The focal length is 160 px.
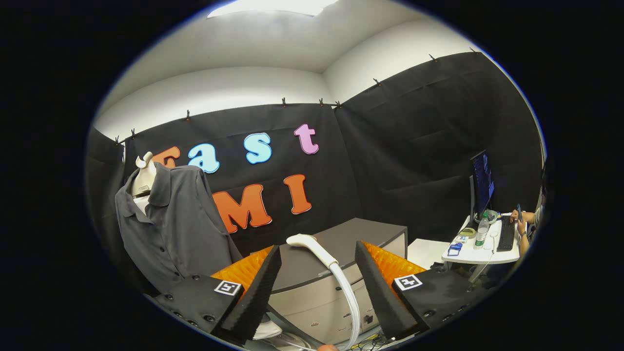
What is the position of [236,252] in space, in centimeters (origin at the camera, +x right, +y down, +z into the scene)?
(-25.6, 25.9, 42.1)

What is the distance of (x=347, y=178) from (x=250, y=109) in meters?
1.183

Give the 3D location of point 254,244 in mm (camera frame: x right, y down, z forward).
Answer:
(-459, 532, 1045)

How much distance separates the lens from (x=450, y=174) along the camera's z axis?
77.9 cm

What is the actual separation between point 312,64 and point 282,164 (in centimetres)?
176.7

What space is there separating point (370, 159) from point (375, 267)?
138.1cm

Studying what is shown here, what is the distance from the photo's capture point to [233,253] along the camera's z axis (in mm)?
404

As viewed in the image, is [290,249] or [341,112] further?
[341,112]

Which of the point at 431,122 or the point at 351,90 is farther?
the point at 351,90

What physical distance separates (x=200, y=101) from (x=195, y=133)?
526mm

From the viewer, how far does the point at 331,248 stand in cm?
51.2

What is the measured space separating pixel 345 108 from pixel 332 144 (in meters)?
0.484

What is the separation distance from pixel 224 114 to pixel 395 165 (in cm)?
150.9

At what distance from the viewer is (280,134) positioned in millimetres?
1296

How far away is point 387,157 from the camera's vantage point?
47.55 inches

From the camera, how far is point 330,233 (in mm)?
658

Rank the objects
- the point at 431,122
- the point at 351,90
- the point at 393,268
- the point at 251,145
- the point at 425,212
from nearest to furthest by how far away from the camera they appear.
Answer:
the point at 393,268
the point at 431,122
the point at 425,212
the point at 251,145
the point at 351,90

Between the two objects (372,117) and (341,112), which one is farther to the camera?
(341,112)

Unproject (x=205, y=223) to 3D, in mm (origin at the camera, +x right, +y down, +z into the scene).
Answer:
(-315, 136, 365)

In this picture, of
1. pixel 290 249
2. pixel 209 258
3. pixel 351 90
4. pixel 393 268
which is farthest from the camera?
pixel 351 90

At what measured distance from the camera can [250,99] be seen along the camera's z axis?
4.287ft

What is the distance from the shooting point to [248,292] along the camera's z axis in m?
0.067

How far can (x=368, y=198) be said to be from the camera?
145.3 centimetres
